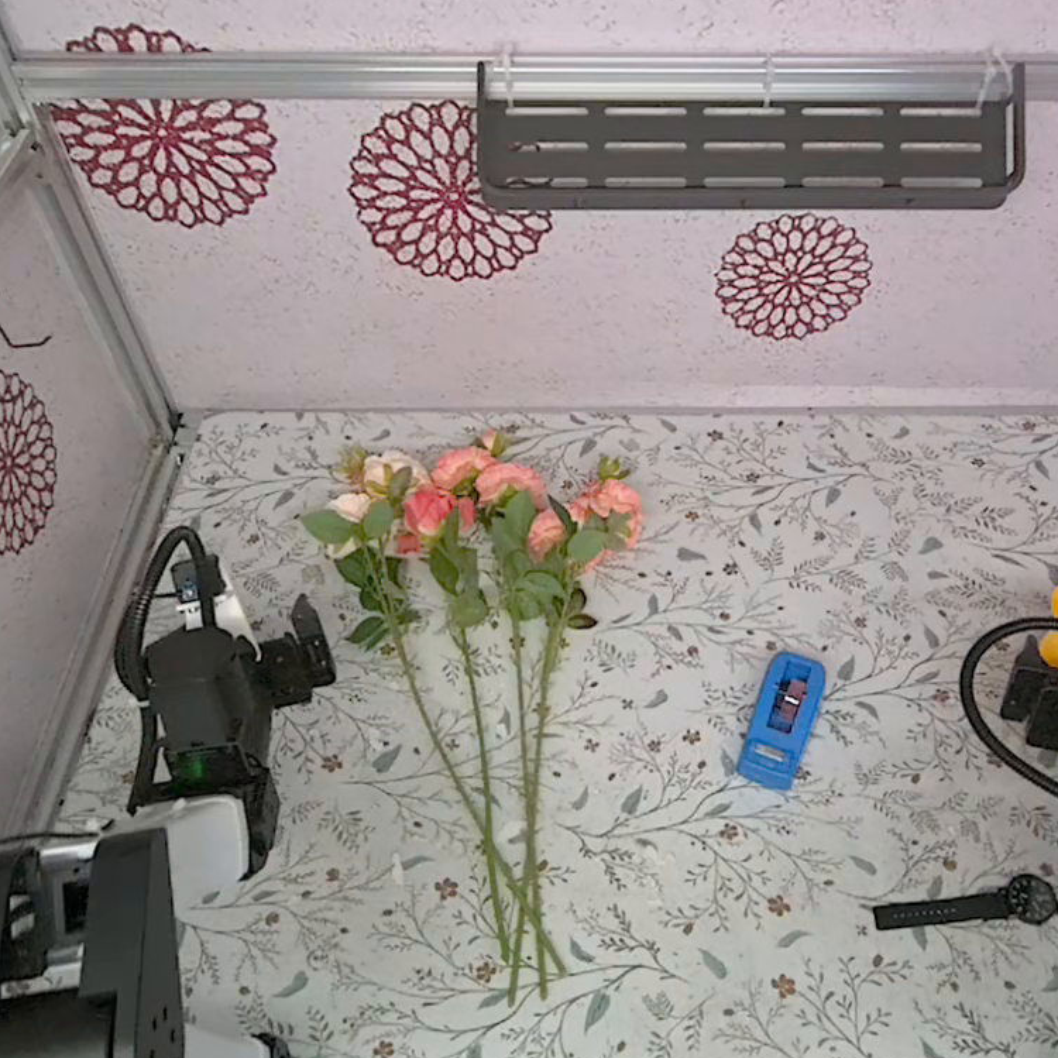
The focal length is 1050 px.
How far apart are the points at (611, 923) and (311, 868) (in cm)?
26.1
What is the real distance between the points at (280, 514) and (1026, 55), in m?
0.870
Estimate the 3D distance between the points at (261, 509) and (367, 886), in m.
0.457
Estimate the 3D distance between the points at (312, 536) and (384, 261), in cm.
30.2
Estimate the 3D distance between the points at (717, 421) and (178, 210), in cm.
62.3
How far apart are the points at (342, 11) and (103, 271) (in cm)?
39.5
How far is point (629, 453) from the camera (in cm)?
121.0
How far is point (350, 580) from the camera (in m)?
1.036
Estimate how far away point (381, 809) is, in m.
0.929
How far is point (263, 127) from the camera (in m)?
1.002
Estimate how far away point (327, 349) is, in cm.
120.8
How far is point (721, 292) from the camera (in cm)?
116.5
